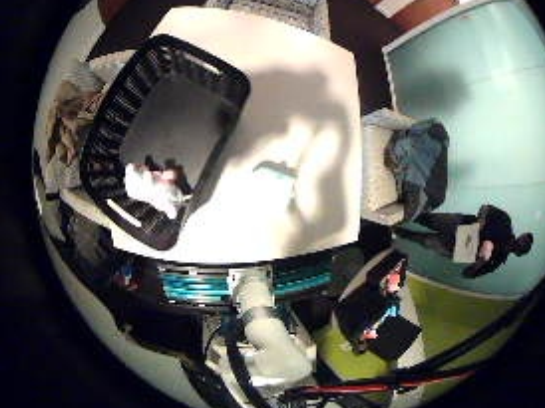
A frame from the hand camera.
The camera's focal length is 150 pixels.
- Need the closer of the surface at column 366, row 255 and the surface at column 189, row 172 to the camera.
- the surface at column 189, row 172
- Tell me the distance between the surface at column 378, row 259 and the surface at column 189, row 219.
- approx. 50.1 inches
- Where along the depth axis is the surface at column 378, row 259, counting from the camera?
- approx. 39.5 inches
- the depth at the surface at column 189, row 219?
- approx. 14.5 inches
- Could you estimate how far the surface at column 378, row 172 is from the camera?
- approx. 34.6 inches
